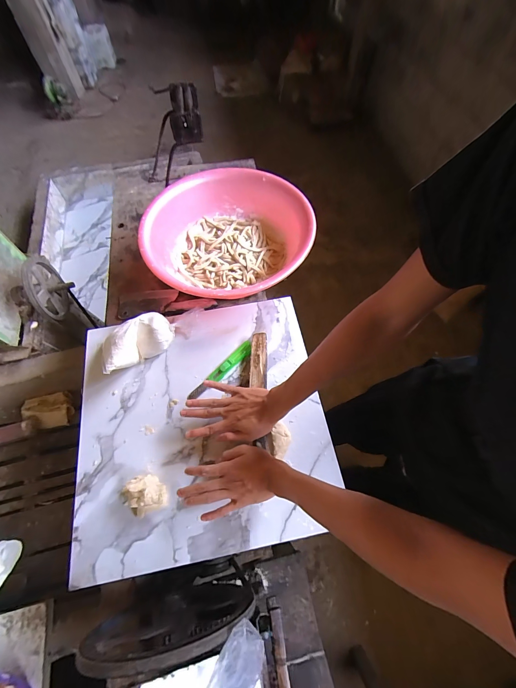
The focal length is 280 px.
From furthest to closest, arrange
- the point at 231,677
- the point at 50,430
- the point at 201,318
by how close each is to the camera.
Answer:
the point at 50,430, the point at 201,318, the point at 231,677

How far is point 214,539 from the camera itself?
49.2 centimetres

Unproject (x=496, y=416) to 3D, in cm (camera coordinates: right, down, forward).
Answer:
(23.9, 7.3, 28.2)

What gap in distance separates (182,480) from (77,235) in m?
2.110

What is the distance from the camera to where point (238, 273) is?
2.429 feet

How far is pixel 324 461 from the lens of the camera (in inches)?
21.44

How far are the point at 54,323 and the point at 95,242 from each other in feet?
4.293

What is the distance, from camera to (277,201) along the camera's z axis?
79.9 centimetres

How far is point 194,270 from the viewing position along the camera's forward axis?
0.753 metres

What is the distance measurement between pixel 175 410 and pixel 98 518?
0.734 ft

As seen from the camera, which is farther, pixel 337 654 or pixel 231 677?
pixel 337 654

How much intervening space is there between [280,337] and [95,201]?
2.214 m

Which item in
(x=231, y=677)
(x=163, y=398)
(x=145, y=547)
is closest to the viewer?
(x=231, y=677)

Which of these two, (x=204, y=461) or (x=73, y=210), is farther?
(x=73, y=210)

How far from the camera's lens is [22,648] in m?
0.584

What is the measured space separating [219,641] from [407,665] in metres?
1.059

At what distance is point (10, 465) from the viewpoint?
0.900 metres

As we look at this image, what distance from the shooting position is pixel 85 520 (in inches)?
19.94

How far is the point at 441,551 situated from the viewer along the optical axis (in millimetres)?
248

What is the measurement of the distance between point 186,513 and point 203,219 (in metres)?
0.752

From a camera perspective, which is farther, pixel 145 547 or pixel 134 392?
pixel 134 392

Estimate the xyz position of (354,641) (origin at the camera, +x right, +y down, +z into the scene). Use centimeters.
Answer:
(34.0, 104.6, 99.3)

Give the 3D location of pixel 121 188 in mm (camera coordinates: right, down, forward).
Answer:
(-447, -507, 922)
